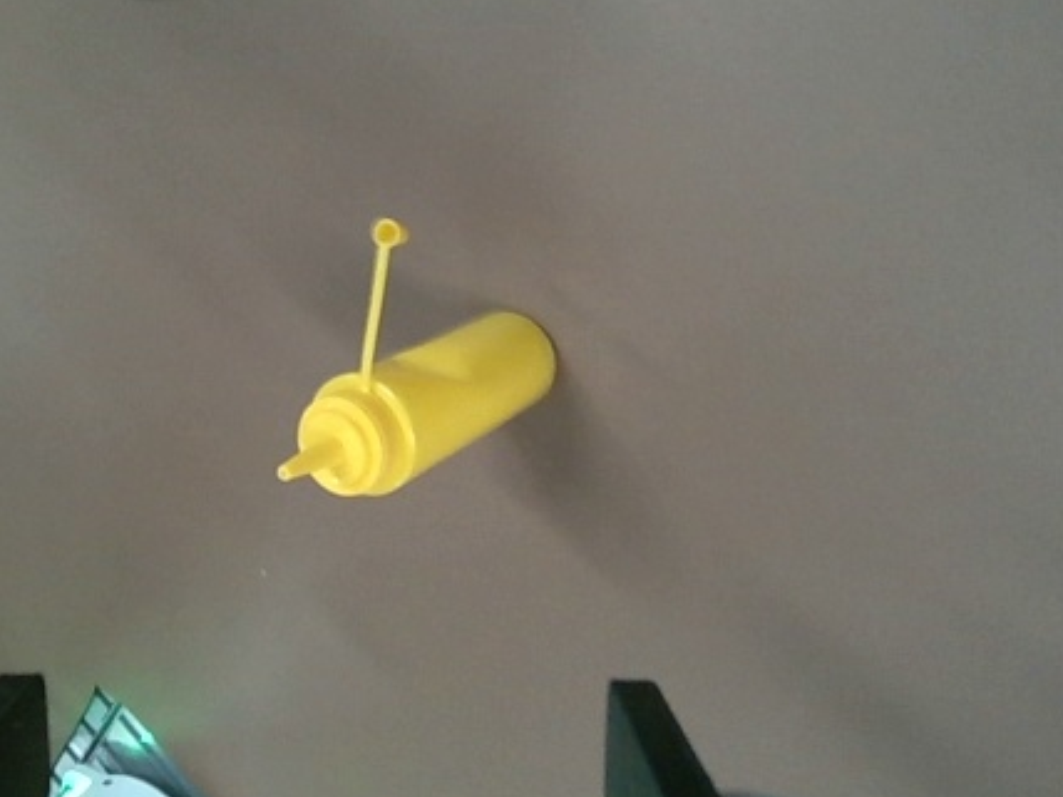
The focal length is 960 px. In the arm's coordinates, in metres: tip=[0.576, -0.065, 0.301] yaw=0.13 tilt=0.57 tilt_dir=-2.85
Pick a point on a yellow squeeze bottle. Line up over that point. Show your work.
Yellow squeeze bottle: at (388, 420)
Spot straight below the gripper: (740, 366)
Error right in the image ≈ -0.092 m
Error up in the image ≈ -0.003 m
Image right, in the arm's axes = (cos(yaw), sin(yaw)) = (cos(0.13), sin(0.13)) = (0.992, 0.130)
Image up, in the arm's axes = (-sin(yaw), cos(yaw)) = (-0.130, 0.992)
Move = error right × image right + error up × image up = -0.092 × (0.992, 0.130) + (-0.003) × (-0.130, 0.992) = (-0.091, -0.015) m
Target = tip + move = (0.576, -0.065) + (-0.091, -0.015) = (0.485, -0.080) m
Distance to move = √((-0.091)² + (-0.015)²) = 0.092 m
Lined up already (within 0.02 m)? 0.092 ≥ 0.02, so no
